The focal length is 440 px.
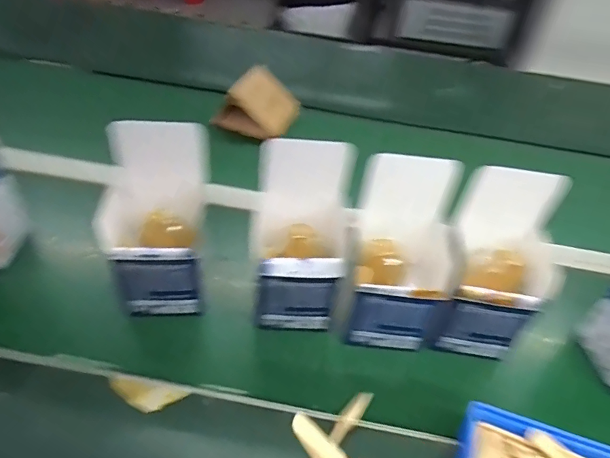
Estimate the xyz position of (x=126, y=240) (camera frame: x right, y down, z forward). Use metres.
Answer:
(-0.188, 0.012, 0.467)

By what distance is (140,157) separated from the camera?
432 millimetres

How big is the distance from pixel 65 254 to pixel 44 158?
0.495ft

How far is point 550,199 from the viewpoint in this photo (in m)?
0.41

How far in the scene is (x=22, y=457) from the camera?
0.37 m

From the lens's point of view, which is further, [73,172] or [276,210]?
[73,172]

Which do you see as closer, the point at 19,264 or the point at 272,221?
the point at 272,221

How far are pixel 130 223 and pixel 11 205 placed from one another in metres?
0.17

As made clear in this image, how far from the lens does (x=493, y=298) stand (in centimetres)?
40.9

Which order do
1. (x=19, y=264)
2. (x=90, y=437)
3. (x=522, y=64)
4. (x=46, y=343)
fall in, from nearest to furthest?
(x=90, y=437) < (x=19, y=264) < (x=46, y=343) < (x=522, y=64)

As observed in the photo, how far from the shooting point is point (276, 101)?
727 mm

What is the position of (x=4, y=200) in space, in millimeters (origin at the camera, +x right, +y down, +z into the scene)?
(-340, -33, 501)

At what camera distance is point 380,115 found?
0.96 meters

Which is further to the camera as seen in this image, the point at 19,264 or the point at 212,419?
the point at 19,264

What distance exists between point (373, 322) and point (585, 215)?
1.14m

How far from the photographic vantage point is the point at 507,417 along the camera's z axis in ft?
1.25

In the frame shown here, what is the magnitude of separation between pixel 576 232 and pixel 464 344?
106.3 centimetres

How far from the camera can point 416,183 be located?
0.42 m

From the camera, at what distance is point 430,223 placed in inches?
17.51

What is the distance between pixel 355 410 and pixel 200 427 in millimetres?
140

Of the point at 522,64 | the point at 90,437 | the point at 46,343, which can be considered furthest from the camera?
the point at 522,64

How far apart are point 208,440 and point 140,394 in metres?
0.07

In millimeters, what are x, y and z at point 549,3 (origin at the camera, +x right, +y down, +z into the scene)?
(1079, -998, 1954)
